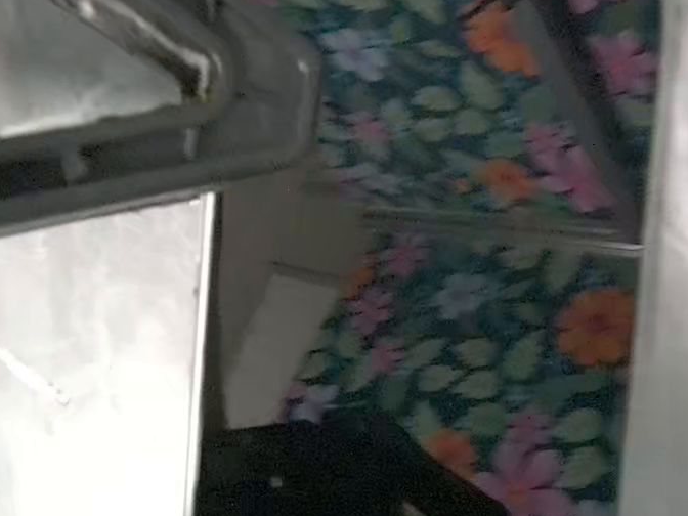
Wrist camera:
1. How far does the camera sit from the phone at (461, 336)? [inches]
I'd estimate 4.9 inches.
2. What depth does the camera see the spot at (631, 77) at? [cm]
About 12.1 centimetres.
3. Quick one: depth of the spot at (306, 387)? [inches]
5.0 inches, roughly.
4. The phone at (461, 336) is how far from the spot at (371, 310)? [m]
Straight line: 0.016 metres.
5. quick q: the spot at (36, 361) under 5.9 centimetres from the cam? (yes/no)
No
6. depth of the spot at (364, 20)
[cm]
Somewhere near 12.7 centimetres.
